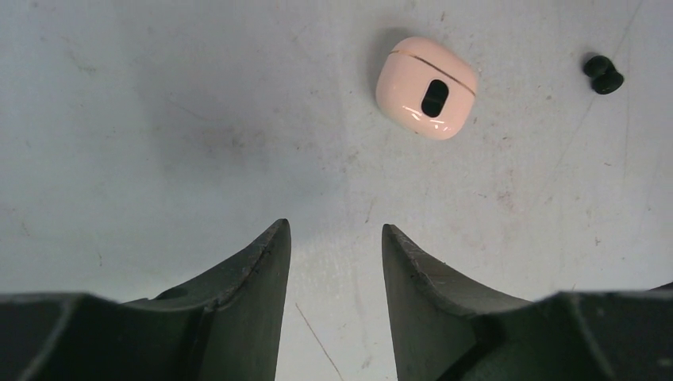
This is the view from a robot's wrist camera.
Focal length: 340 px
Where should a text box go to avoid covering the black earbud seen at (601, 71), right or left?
left
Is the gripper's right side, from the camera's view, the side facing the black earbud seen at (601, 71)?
yes
